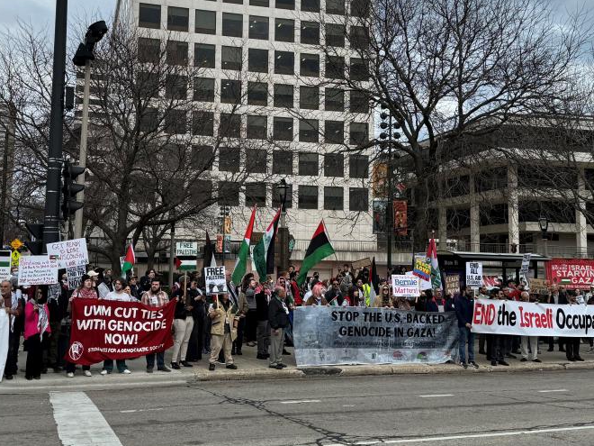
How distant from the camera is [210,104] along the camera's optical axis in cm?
4439

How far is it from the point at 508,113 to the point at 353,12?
672 cm

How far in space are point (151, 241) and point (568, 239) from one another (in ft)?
154

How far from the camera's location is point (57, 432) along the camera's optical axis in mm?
9308

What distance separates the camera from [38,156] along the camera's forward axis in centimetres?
2736

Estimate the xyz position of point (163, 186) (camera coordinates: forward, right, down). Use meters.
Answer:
(28.94, -4.94, -1.35)

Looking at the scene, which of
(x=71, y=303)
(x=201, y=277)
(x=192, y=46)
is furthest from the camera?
(x=192, y=46)

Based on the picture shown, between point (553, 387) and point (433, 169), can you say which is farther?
point (433, 169)

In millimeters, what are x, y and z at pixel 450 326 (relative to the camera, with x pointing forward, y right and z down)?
(18479, 3574, 2397)

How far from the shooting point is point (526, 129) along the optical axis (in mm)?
30234

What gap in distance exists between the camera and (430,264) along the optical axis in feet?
67.7

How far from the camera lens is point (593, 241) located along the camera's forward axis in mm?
72628

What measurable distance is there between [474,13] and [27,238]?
2127 centimetres

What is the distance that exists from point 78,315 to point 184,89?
1652 cm

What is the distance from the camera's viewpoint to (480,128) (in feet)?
94.1

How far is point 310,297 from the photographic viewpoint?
62.3ft

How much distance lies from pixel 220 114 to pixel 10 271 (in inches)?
576

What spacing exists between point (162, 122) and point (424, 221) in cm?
1042

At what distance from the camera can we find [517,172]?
32052 mm

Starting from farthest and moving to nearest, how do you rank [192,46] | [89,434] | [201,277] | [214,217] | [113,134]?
[192,46]
[214,217]
[113,134]
[201,277]
[89,434]

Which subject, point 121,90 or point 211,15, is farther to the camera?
point 211,15

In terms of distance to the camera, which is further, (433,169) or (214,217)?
(214,217)

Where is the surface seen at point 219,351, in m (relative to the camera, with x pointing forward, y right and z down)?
(16.58, -1.63, 2.68)
